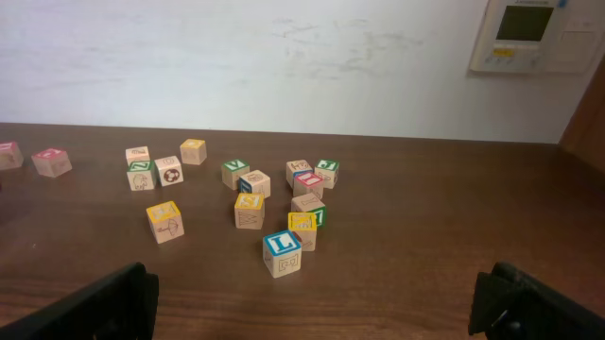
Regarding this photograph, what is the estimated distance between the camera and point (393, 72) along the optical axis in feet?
1.891

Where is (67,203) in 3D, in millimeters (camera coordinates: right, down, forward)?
(-300, 45, 392)

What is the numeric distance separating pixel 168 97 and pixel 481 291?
0.611 meters

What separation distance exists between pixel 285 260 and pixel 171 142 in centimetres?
37.3

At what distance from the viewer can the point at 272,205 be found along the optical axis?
41.0cm

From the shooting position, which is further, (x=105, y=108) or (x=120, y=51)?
(x=105, y=108)

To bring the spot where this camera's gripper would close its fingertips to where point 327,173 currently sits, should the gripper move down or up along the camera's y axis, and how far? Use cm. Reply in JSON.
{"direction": "up", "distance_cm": 2.9}

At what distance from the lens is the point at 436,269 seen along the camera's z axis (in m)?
0.326

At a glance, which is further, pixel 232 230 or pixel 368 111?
pixel 368 111

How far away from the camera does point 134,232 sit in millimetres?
351

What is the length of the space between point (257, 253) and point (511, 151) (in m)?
0.565

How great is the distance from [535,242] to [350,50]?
16.01 inches

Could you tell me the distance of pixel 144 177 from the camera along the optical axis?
419mm

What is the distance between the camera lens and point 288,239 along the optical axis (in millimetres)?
308

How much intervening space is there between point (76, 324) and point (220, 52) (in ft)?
1.818

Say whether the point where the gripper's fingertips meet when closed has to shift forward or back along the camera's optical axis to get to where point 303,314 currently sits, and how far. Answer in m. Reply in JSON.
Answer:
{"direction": "forward", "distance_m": 0.176}

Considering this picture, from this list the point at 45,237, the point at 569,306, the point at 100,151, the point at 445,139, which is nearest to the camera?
the point at 569,306

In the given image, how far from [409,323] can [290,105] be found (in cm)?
43.8

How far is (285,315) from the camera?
0.269 m

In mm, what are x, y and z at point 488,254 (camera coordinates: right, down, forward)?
(217, 99, 351)

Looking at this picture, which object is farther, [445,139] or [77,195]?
[445,139]

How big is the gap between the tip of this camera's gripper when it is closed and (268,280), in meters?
0.223

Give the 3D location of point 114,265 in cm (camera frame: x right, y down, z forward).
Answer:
(-18.7, 9.8, 30.7)

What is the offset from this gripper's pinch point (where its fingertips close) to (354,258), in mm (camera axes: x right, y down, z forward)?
(60, 62, 239)

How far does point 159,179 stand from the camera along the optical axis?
0.447m

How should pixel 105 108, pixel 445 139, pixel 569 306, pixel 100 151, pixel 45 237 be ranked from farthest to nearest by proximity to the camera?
pixel 445 139
pixel 105 108
pixel 100 151
pixel 45 237
pixel 569 306

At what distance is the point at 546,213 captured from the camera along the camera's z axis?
428 mm
